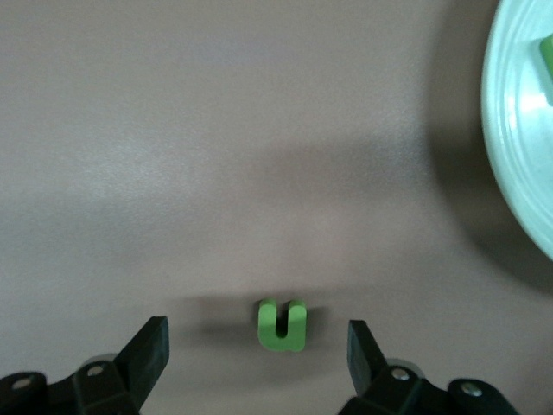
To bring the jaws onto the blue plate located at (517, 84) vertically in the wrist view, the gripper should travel twelve centimetres up.
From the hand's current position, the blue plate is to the right.
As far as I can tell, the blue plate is fifteen centimetres from the camera.
